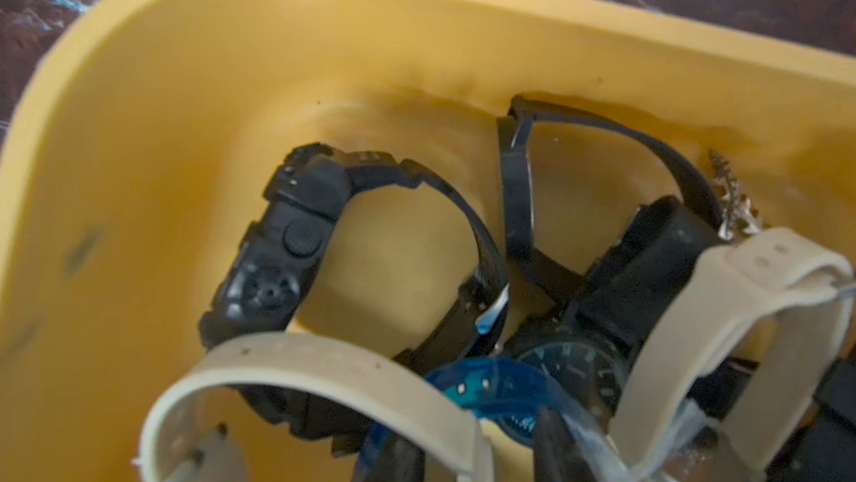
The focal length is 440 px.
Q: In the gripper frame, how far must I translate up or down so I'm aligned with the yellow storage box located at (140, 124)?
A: up by 5.4 centimeters
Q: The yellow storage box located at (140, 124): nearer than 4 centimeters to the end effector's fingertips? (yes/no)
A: no
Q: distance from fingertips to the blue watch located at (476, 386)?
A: 1.5 centimeters
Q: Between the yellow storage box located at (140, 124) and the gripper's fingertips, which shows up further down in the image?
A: the gripper's fingertips
